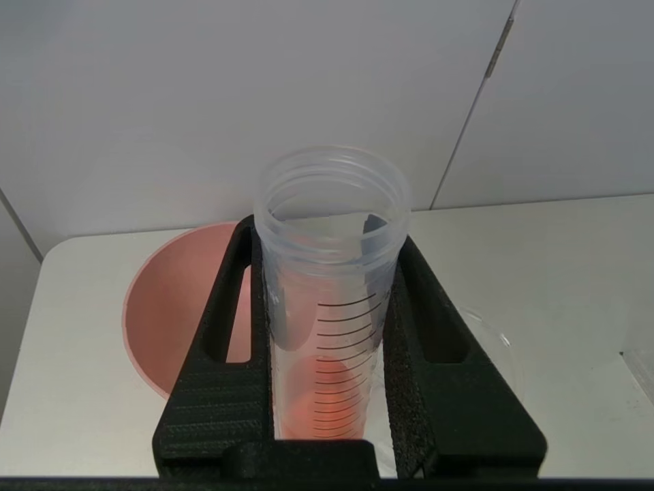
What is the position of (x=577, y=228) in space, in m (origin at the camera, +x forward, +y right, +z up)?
(0.487, 0.260, 0.018)

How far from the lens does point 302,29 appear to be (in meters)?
0.30

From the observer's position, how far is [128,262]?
395 mm

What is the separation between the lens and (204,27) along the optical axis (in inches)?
11.02

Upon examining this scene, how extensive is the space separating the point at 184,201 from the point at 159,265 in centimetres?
9.9

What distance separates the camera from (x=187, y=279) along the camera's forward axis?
34.2cm

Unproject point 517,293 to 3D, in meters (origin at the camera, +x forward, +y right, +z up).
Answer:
(0.427, 0.175, -0.044)

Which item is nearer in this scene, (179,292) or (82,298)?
(179,292)

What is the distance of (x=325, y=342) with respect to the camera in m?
0.11

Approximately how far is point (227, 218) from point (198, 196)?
4.3 cm

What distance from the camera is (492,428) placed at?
6.8 cm

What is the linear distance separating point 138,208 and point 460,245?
0.32 meters

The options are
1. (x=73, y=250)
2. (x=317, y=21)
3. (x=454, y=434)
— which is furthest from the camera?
(x=73, y=250)

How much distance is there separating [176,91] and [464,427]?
1.014 ft

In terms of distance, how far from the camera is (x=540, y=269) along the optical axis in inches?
17.63

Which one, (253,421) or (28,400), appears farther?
(28,400)

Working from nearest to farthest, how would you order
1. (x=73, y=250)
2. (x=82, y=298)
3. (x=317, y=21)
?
(x=317, y=21) → (x=82, y=298) → (x=73, y=250)

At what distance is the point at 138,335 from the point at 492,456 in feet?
0.88

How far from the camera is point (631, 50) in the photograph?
377 millimetres

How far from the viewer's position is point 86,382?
12.77 inches

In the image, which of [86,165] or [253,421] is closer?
[253,421]

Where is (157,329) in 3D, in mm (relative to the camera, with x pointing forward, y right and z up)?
(312, -125, -62)

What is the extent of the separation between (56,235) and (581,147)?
1.699ft
